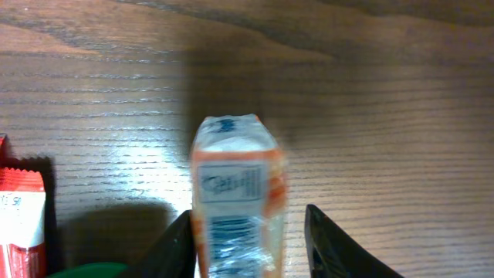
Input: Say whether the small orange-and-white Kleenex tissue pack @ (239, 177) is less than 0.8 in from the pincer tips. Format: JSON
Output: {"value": false}
